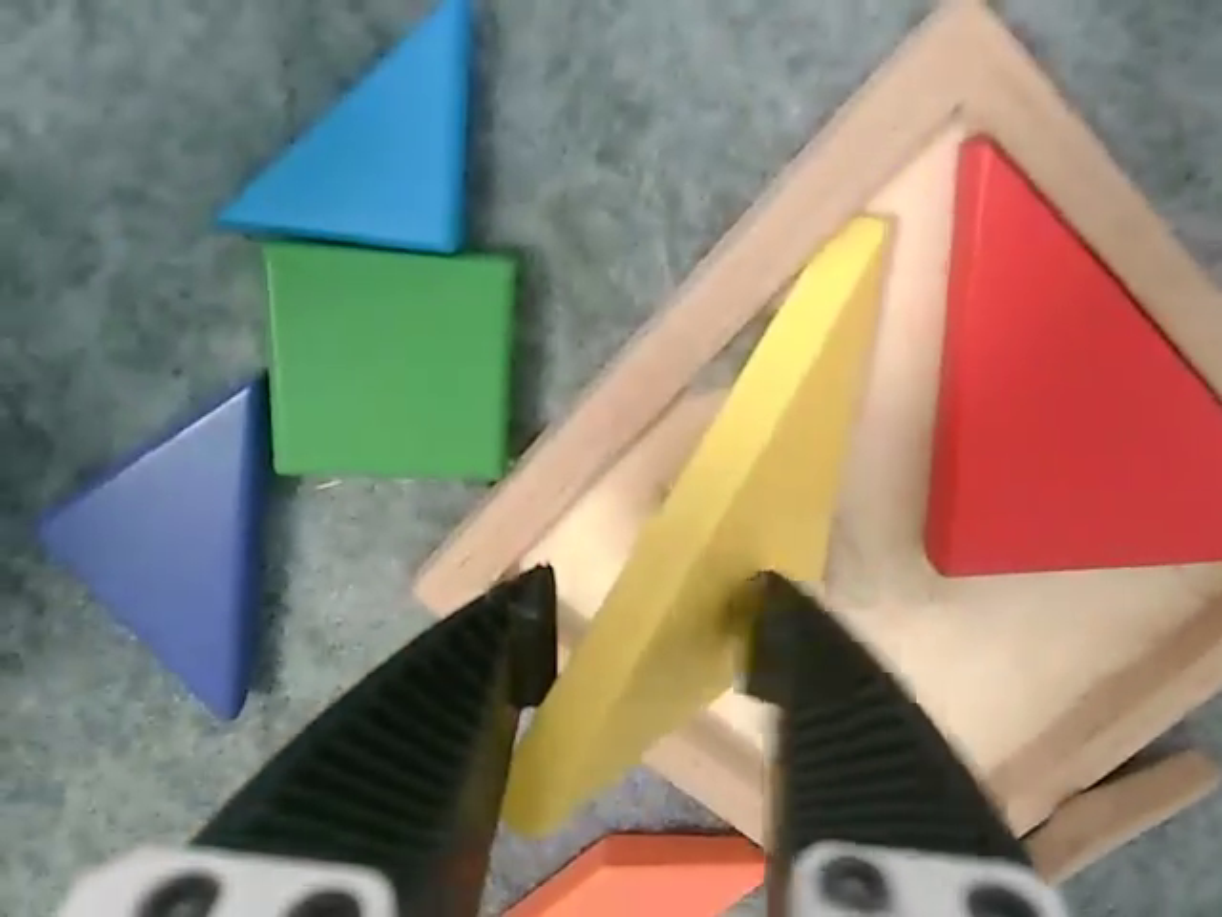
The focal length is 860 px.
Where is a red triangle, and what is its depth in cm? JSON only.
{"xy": [1051, 402], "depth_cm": 13.2}
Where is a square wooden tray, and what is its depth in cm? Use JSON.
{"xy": [726, 308], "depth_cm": 12.9}
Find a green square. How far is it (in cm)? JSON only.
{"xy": [386, 362], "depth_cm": 12.8}
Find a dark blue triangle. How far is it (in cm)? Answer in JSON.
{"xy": [174, 537], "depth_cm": 14.0}
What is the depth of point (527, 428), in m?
0.144
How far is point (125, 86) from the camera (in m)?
0.123
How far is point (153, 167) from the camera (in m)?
0.127
